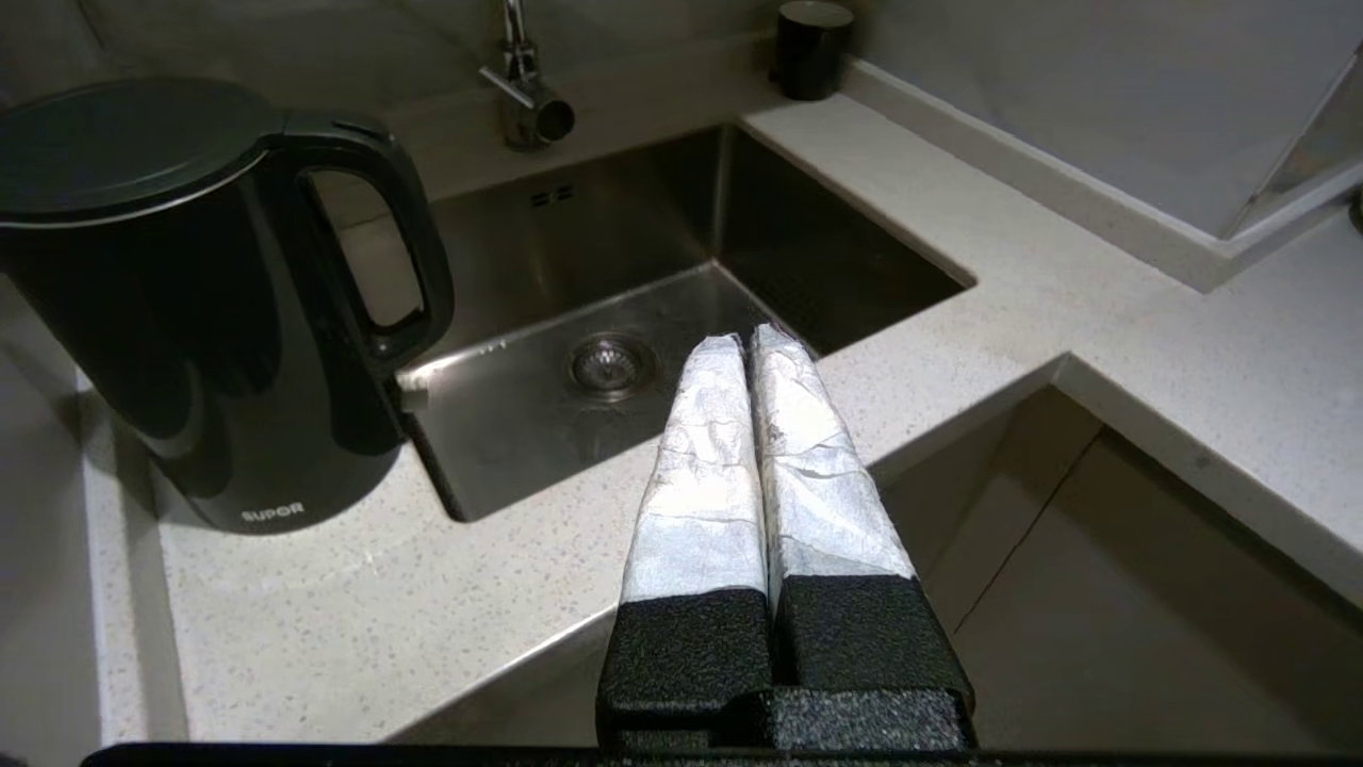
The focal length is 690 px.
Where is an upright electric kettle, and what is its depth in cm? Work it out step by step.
Position in the image: (203, 298)
Opposite edges: (90, 379), (392, 136)
Apparent size = √((392 − 90)² + (379 − 136)²) = 388 px
Physical size ≈ 18.4 cm
Depth = focal length × physical size / apparent size = 690 × 18.4 / 388 = 32.7 cm
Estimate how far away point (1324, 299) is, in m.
0.614
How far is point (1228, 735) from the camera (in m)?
0.606
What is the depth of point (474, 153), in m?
0.710
